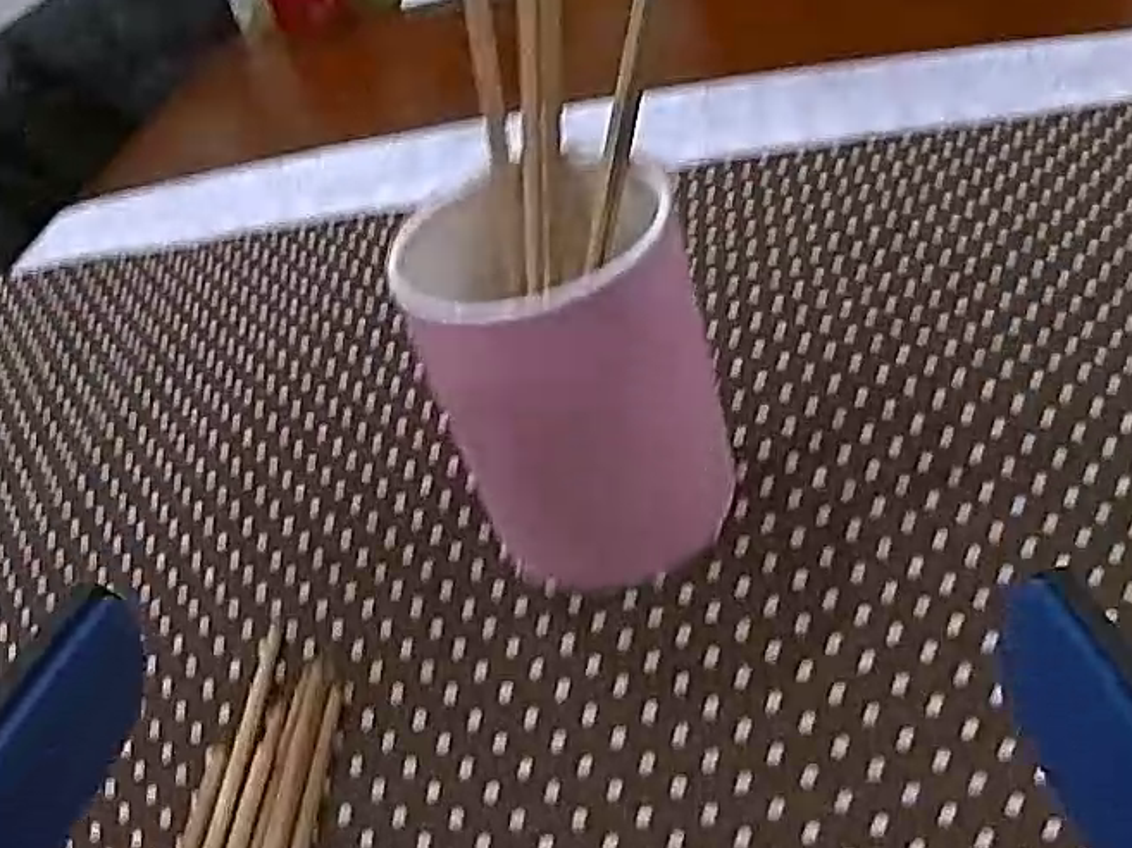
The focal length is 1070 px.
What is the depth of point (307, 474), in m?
0.395
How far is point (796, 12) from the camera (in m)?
0.638
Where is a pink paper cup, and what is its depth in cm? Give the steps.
Location: (583, 399)
Edges: (439, 409), (708, 346)
Apparent size = √((708 − 439)² + (409 − 346)²) = 276 px
True size ≈ 7.7 cm
Depth = focal length × true size ÷ apparent size = 1070 × 7.7 ÷ 276 = 29.9 cm
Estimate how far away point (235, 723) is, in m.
0.306
